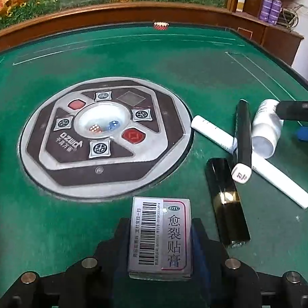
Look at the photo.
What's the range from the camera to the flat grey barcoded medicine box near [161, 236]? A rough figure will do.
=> Depth: 0.09 meters.
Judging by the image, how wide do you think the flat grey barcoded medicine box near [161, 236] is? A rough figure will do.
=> About 0.03 meters, judging by the image.
